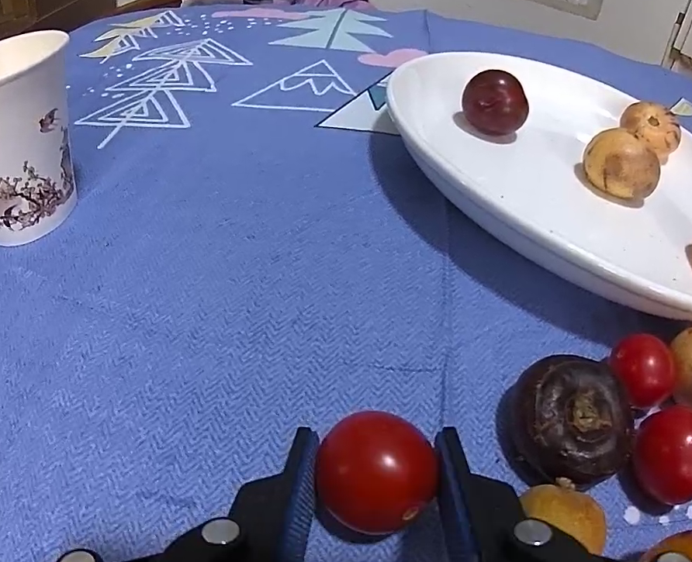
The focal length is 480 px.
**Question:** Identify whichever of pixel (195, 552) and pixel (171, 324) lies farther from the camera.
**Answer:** pixel (171, 324)

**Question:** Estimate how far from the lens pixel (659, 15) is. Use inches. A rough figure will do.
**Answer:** 42

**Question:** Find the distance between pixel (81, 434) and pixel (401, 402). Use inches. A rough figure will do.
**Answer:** 4

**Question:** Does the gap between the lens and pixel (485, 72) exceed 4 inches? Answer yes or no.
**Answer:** Yes

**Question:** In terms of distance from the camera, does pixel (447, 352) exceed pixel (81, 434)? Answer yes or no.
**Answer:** Yes

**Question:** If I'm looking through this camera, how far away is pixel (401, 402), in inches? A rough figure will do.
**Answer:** 6

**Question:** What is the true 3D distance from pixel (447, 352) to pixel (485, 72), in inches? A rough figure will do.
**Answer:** 7

